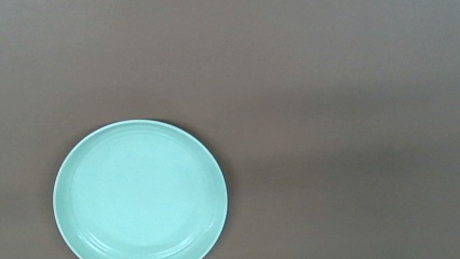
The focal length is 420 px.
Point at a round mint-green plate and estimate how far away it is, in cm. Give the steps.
Pixel: (139, 194)
Endpoints: (53, 200), (226, 200)
Size in the image = 226 - 53 = 173 px
True size: about 19.7 cm
Depth = focal length * true size / size in the image = 420 * 19.7 / 173 = 47.8 cm
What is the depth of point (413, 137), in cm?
48.6
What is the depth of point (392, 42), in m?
0.46
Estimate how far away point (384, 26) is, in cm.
45.8
